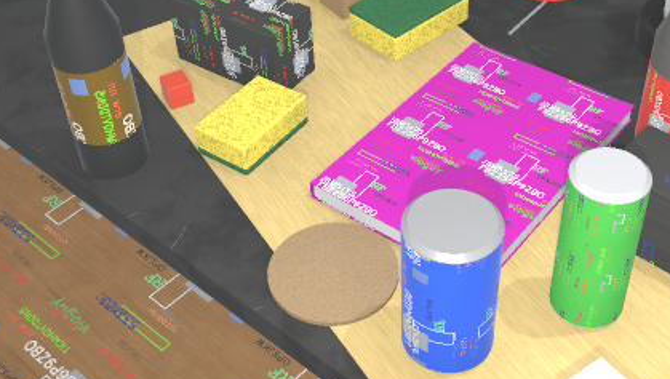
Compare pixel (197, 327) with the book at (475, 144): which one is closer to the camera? the book at (475, 144)
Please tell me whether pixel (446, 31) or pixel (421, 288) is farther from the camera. pixel (446, 31)
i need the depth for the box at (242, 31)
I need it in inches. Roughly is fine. roughly 34in
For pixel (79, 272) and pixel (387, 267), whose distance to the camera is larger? pixel (79, 272)
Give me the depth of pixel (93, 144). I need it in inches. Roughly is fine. roughly 32in
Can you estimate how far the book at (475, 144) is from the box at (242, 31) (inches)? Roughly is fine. roughly 9in
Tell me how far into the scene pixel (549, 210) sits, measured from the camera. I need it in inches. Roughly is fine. roughly 31in
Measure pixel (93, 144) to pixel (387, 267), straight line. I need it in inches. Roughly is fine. roughly 11in
